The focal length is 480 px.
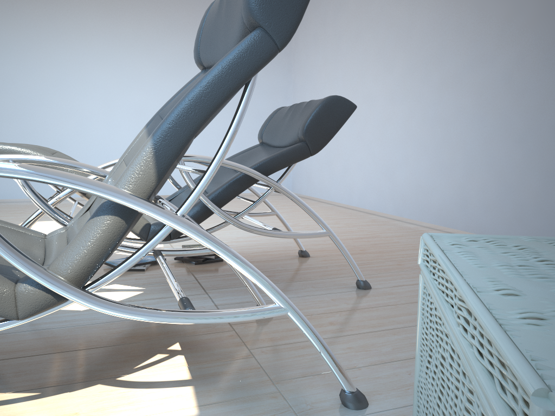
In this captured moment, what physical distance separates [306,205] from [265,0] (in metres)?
1.24

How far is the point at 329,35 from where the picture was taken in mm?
6068

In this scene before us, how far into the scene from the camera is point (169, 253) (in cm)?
184

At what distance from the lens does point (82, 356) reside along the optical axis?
1610 mm

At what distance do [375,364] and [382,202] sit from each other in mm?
3624

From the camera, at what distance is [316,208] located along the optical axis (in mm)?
5696

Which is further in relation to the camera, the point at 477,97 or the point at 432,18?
the point at 432,18

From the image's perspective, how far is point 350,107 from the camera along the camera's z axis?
2.30 meters

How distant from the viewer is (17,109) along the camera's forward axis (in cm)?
606

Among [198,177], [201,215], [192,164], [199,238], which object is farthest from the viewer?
[192,164]

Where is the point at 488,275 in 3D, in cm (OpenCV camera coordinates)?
(32, 10, 72)

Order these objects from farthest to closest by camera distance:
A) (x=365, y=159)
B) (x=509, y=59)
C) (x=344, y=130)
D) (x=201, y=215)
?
(x=344, y=130) > (x=365, y=159) > (x=509, y=59) > (x=201, y=215)

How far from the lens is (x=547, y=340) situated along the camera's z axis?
470 millimetres

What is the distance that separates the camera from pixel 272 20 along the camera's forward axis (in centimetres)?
113

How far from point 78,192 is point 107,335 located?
1.93 ft

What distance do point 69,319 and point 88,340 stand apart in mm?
264

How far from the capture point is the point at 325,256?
314cm

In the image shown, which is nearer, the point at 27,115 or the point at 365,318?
the point at 365,318

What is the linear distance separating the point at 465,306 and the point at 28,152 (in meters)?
1.75

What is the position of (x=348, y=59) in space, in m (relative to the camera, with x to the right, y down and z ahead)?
(0.83, -1.74, 5.63)

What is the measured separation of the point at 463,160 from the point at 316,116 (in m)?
2.11

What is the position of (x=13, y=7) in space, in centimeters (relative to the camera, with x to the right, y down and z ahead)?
(-325, -247, 592)

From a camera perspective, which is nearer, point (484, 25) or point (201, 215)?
point (201, 215)
